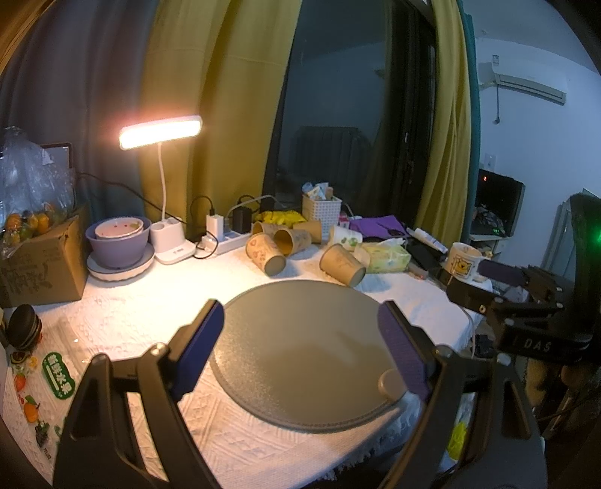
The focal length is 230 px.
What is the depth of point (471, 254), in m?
0.508
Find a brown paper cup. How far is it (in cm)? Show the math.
Pixel: (337, 262)
Endpoints: (324, 252), (361, 279)
Size in the image = √((361 − 324)² + (279 − 252)²) = 46 px
Physical size ≈ 9.7 cm
Depth = focal length × physical size ÷ size in the image = 230 × 9.7 ÷ 46 = 48.5 cm
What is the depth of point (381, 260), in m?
0.514
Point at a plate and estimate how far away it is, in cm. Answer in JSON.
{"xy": [105, 274], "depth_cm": 33.1}
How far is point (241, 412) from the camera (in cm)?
19.9
